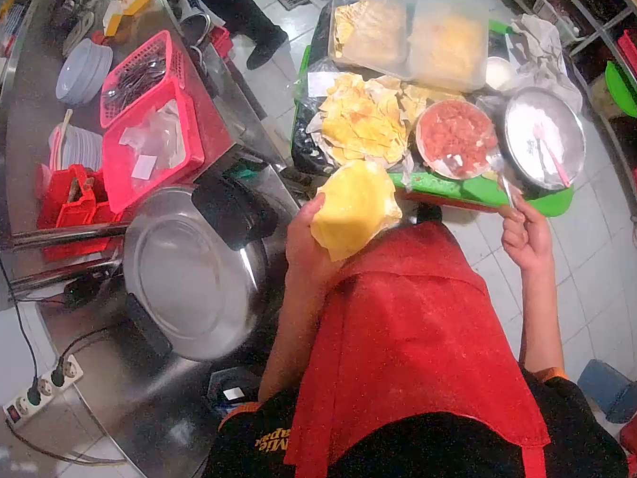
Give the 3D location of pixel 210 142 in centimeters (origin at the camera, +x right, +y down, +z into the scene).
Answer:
(-26.5, -23.0, 64.2)

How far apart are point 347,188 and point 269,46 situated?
1582mm

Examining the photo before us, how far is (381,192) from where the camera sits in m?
0.371

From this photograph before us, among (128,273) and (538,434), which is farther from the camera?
(128,273)

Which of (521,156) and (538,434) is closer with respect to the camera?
(538,434)

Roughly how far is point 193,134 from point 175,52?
0.925ft

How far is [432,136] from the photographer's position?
54.1cm

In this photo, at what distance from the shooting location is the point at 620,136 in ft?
3.021

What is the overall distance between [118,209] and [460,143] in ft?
2.603

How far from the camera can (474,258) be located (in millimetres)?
1391

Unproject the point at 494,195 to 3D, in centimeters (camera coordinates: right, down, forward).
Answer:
(37.5, -9.9, 54.0)

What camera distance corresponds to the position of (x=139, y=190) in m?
0.675

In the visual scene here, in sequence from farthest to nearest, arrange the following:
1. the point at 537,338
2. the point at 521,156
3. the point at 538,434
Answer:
1. the point at 521,156
2. the point at 537,338
3. the point at 538,434

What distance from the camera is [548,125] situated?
1.606ft

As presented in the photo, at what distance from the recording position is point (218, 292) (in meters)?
0.521

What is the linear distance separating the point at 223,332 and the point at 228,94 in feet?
3.246

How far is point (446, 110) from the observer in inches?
20.59

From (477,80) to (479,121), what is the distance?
103 mm

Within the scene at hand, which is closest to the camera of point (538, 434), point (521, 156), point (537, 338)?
point (538, 434)

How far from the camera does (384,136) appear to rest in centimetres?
53.2

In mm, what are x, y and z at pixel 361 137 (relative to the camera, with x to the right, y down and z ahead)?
(79, -198, 539)

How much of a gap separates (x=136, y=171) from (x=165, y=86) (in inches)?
9.84
